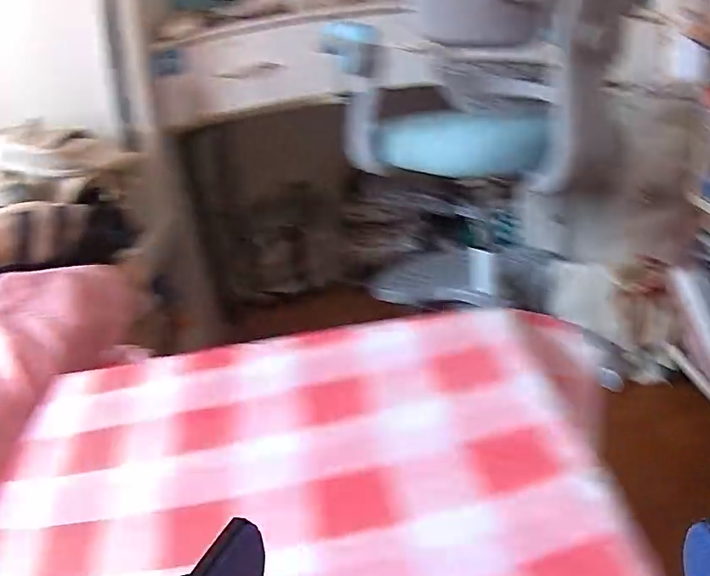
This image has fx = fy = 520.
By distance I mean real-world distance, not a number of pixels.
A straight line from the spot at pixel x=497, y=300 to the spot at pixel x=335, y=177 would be 33.9 inches long.
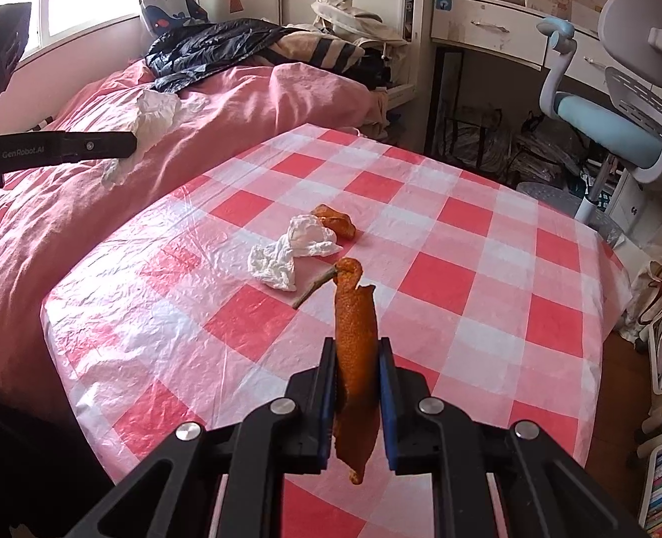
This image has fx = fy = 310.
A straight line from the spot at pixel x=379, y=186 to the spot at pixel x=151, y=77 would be 44.8 inches long.
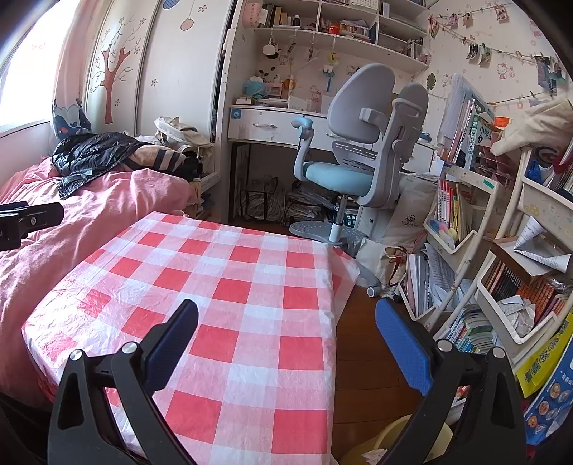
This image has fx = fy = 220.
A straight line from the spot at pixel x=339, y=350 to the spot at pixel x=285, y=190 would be 45.8 inches long.
